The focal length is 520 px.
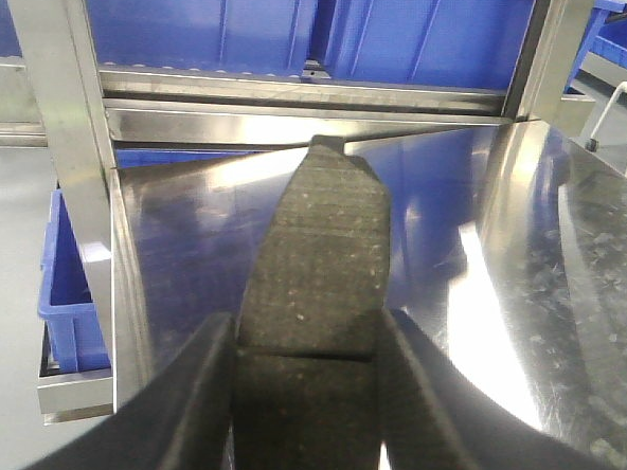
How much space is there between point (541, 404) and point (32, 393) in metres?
1.031

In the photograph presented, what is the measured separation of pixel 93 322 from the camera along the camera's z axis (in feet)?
2.780

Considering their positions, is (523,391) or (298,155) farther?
(298,155)

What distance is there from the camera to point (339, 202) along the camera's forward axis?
11.9cm

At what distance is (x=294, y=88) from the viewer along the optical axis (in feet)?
2.205

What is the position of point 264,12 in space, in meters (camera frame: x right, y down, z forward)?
(-0.067, -0.302, 0.699)

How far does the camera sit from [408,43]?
747 mm

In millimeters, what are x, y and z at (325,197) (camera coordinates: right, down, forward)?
(3, -9, 119)

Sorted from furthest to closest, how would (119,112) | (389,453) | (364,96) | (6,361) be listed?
(6,361), (364,96), (119,112), (389,453)

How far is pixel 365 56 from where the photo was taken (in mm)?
741

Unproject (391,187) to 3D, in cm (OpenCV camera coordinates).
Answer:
(9.1, -5.5, 61.2)

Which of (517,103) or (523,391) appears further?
(517,103)

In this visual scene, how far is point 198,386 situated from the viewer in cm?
8.5

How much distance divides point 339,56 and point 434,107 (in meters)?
0.161

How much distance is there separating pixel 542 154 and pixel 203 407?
707mm

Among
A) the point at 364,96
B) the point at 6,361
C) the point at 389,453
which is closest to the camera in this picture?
the point at 389,453

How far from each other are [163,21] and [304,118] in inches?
8.74

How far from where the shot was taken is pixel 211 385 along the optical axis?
0.286ft

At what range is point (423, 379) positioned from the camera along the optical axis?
8.3 cm

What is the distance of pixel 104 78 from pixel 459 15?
48.8 cm

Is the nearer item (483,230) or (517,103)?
(483,230)

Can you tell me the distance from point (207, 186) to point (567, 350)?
1.295 feet

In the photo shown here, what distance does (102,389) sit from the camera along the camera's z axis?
3.045 feet
